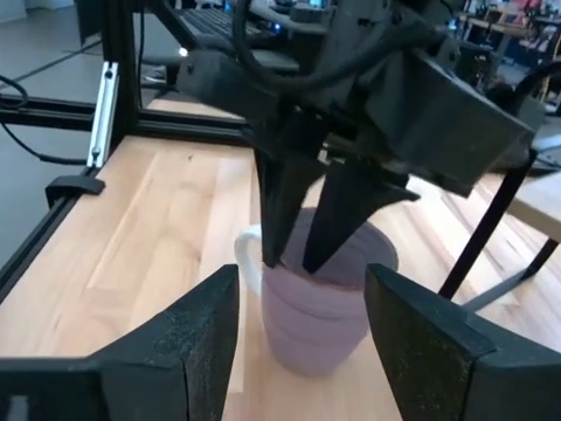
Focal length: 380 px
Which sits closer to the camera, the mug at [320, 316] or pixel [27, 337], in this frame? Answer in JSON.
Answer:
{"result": "mug at [320, 316]"}
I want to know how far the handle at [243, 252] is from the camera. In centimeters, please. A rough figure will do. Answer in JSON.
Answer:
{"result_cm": 30}
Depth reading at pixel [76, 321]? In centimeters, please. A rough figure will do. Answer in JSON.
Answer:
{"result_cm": 29}
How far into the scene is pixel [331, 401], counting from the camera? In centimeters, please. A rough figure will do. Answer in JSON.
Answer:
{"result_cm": 26}
